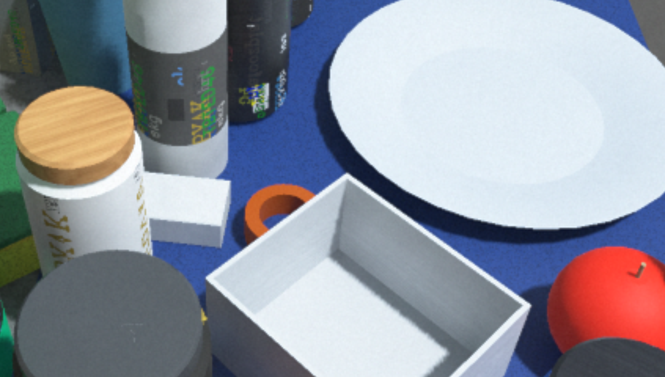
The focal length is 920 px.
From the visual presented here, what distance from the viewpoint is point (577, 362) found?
360mm

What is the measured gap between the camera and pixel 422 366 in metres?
0.521

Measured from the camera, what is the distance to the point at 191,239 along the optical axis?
56.4 cm

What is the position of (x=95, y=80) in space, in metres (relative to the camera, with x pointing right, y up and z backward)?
(-0.168, 0.076, -0.638)

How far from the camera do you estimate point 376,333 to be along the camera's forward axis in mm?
533

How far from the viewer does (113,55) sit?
0.623m

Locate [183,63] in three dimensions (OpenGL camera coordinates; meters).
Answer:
(-0.086, 0.072, -0.521)

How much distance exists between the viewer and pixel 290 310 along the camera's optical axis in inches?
21.20

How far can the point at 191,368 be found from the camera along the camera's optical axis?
0.392m

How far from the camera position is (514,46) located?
715mm

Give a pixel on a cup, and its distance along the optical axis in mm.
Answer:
(87, 16), 586 mm
